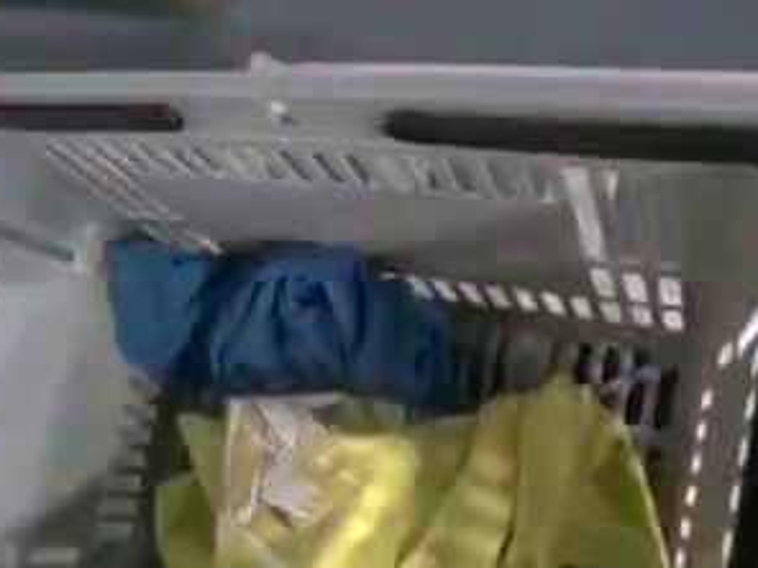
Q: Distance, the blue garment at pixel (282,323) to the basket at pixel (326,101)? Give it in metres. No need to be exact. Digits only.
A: 0.17
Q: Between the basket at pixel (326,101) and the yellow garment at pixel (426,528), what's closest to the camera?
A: basket
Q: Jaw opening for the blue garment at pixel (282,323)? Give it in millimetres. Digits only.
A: 87
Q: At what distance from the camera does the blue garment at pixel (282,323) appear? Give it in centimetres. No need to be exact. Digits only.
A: 47
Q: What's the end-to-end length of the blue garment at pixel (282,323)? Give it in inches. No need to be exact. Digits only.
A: 8
